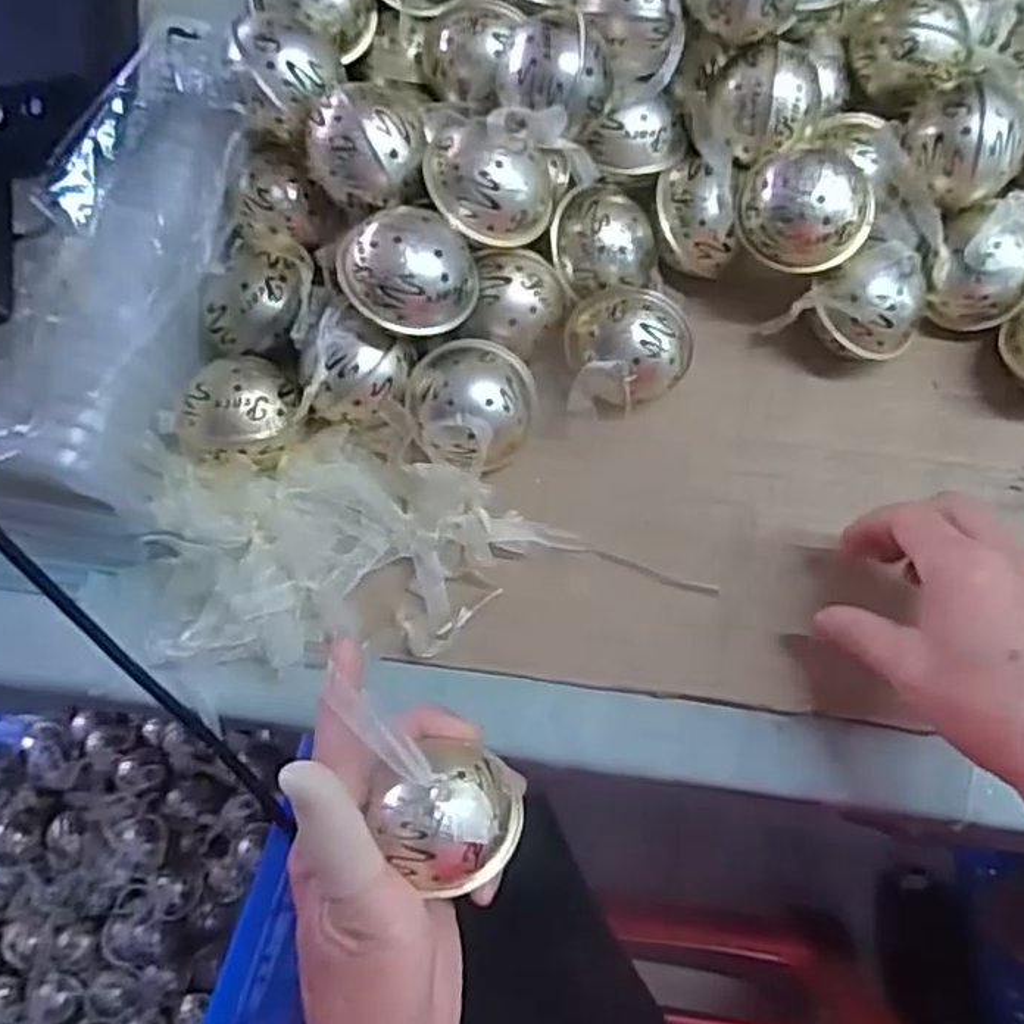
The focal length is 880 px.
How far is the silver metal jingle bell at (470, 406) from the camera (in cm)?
41.8
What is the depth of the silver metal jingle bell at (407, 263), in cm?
39.0
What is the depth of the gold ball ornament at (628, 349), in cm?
42.3
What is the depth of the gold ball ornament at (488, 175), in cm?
40.0
